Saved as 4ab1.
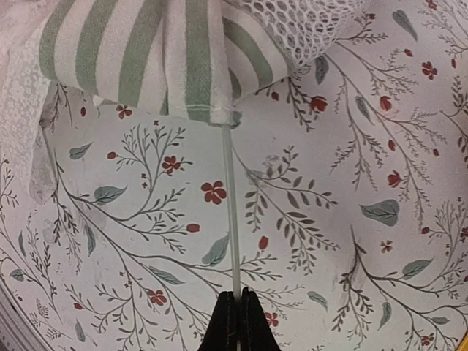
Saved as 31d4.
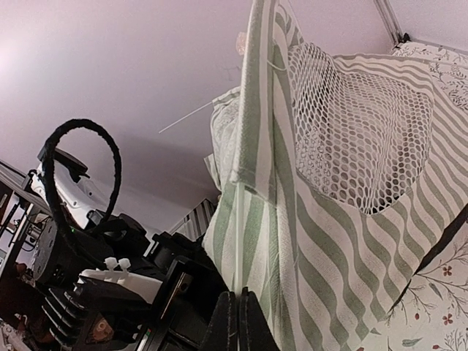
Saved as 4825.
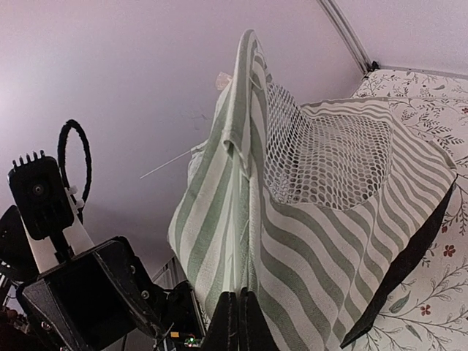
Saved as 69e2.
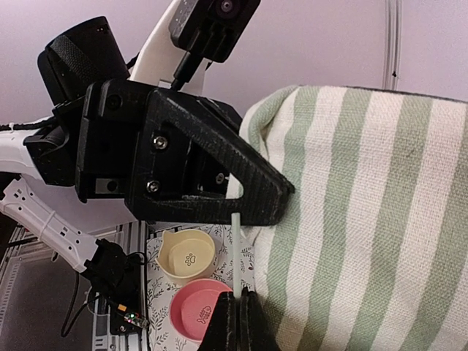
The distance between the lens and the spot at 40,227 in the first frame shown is 18.2 centimetres.
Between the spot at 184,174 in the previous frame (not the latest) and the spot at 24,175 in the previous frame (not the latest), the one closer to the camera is the spot at 24,175 in the previous frame (not the latest).
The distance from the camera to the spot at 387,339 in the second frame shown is 22.4 centimetres.
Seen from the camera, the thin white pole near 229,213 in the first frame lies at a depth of 16.6 centimetres.
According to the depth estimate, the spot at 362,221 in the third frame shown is 27.3 centimetres from the camera.
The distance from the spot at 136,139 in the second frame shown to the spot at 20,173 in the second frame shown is 35.6 centimetres.
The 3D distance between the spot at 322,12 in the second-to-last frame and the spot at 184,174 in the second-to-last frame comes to 55.3 centimetres.
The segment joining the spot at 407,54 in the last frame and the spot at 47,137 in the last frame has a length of 73.0 centimetres.
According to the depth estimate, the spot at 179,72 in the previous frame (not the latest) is 49.3 centimetres from the camera.
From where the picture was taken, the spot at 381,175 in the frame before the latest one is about 31.4 centimetres away.
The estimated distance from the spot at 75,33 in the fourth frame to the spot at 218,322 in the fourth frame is 19.3 centimetres.
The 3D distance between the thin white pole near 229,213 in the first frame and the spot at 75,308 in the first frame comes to 18.0 centimetres.
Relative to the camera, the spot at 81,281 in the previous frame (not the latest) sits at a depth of 13.3 centimetres.
